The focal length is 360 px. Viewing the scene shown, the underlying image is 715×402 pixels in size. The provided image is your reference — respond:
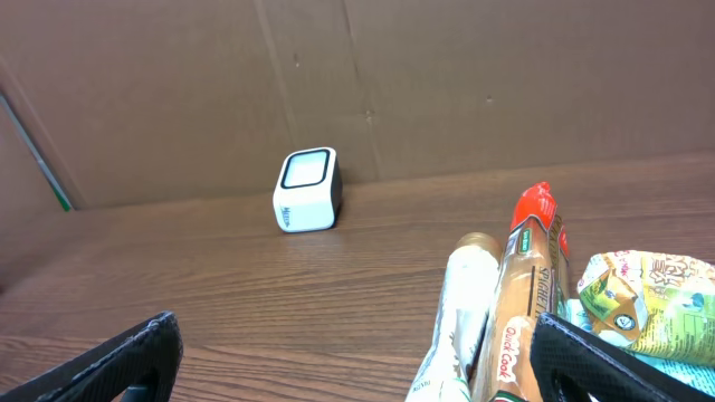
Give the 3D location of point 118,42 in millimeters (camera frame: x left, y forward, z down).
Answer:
(446, 680, -297)

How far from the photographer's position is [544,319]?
0.09 metres

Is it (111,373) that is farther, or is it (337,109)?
(337,109)

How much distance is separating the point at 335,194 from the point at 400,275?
19.2 cm

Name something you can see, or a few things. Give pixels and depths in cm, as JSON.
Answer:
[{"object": "spaghetti pack", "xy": [527, 292], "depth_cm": 25.1}, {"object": "scanner", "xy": [305, 191], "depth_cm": 52.8}, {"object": "cardboard wall", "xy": [447, 77], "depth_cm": 55.4}]

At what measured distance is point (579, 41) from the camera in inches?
19.20

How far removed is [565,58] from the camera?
1.644ft

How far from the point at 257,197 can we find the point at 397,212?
31.2 cm

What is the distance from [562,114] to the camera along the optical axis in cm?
53.6

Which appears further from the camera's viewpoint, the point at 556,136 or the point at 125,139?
the point at 125,139

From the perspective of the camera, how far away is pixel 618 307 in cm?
22.5

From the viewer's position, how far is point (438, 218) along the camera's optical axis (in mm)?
501

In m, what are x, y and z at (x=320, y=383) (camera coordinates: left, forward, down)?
(0.029, 0.301, 0.154)

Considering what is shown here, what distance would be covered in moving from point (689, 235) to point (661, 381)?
1.378 feet

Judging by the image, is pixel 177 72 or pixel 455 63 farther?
pixel 177 72

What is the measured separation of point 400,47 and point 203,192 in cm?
51.9

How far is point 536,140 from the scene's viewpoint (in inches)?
22.13

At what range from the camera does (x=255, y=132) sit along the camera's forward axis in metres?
0.69
